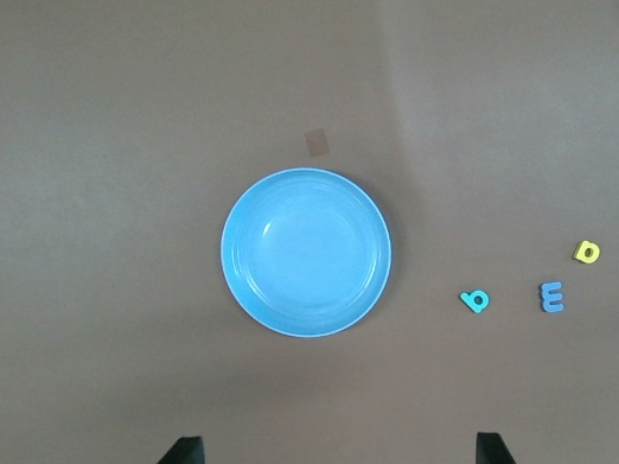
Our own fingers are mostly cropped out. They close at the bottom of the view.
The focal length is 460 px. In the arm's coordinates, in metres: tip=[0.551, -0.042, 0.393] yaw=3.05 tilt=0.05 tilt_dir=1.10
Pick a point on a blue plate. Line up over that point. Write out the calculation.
Blue plate: pixel (305, 246)
Going straight down, the gripper lands at: (369, 276)
Offset right in the picture ≈ -0.076 m
Offset up in the picture ≈ 0.037 m
Picture right, in the arm's axes = (cos(yaw), sin(yaw)) = (cos(3.05), sin(3.05)) = (-0.996, 0.091)
Picture up, in the arm's axes = (-sin(yaw), cos(yaw)) = (-0.091, -0.996)
Move = offset right × picture right + offset up × picture up = -0.076 × (-0.996, 0.091) + 0.037 × (-0.091, -0.996) = (0.072, -0.044) m
Target = tip + move = (0.551, -0.042) + (0.072, -0.044) = (0.623, -0.086) m
Length of the move = √(0.072² + (-0.044)²) = 0.084 m
Already lined up (within 0.02 m)? 0.084 ≥ 0.02, so no
